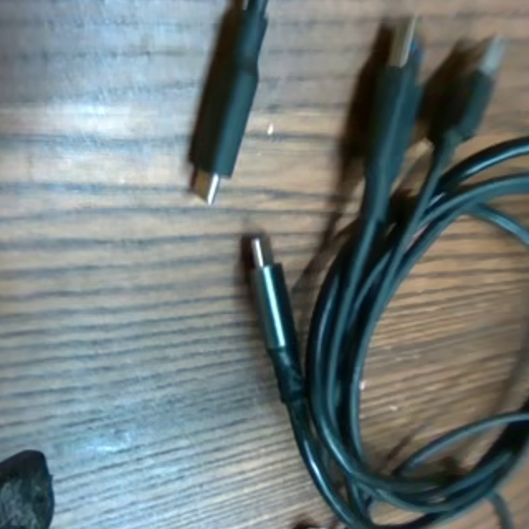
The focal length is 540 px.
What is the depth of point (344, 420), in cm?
17.0
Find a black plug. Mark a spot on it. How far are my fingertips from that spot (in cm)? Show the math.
Where the fingertips would meet: at (305, 485), depth ≈ 9.5 cm
Black plug: at (230, 90), depth ≈ 11.9 cm
Ahead = object depth - fingertip depth = 11.9 - 9.5 = 2.4 cm
Right of the fingertips ≈ -1.7 cm
Down from the fingertips ≈ -7.9 cm
Total distance = √(ahead² + right² + down²) = √(2.4² + (-1.7)² + (-7.9)²) = 8.4 cm
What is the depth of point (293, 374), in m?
0.155
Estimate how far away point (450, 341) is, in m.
0.192
